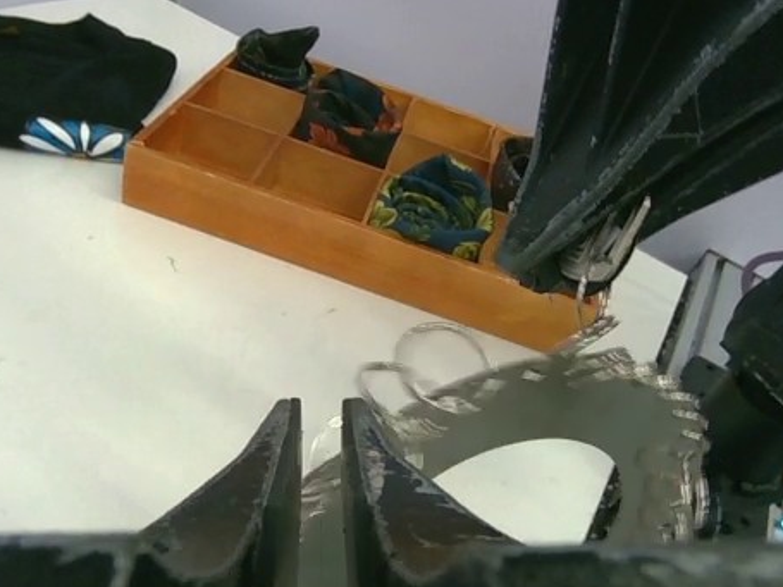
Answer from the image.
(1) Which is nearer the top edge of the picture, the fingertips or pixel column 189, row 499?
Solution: the fingertips
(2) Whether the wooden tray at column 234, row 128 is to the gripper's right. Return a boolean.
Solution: false
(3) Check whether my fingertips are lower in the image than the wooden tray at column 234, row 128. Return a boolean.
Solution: true
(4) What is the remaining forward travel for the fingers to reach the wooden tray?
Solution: 0.37 metres
